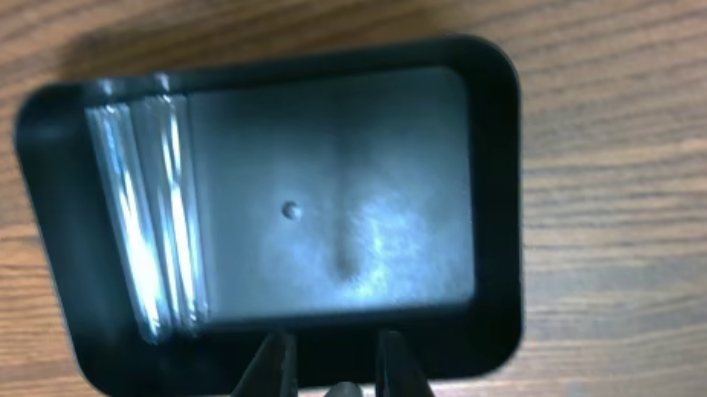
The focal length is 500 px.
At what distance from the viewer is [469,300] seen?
234 millimetres

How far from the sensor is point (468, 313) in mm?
234

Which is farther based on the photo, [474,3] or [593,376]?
[593,376]

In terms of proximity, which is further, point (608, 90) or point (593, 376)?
point (593, 376)

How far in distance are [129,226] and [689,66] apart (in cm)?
25.2

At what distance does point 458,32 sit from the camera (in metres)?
0.210

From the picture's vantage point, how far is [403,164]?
0.222 metres

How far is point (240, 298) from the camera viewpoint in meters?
0.238

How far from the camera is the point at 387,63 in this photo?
20.5 centimetres

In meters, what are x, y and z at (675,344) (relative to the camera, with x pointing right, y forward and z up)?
(0.155, 0.242, -0.070)

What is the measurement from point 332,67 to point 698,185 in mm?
168

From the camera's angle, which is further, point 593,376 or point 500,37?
point 593,376

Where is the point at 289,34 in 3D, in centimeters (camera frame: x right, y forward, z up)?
(-2.7, 21.1, 6.9)

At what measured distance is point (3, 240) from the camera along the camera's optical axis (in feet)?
0.778

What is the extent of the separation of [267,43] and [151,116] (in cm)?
6.0

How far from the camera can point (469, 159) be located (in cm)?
22.0

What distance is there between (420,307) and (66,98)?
17.4 cm
